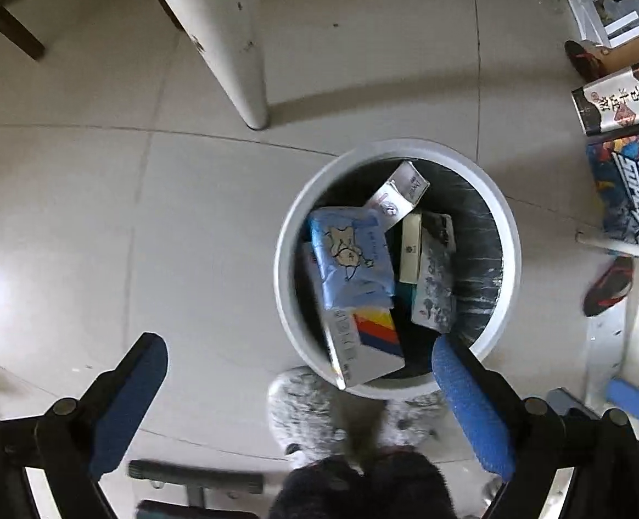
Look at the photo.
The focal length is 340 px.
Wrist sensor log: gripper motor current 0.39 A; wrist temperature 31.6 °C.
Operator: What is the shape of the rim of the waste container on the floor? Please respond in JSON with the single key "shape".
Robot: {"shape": "circular"}
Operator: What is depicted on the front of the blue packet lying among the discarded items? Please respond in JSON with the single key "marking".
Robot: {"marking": "cartoon animal character"}
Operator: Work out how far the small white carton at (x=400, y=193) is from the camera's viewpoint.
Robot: about 11.5 inches
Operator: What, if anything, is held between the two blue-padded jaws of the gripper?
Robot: Nothing is held.
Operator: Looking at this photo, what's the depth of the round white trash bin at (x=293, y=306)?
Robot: about 11.5 inches
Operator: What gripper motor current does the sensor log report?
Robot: 0.39 A
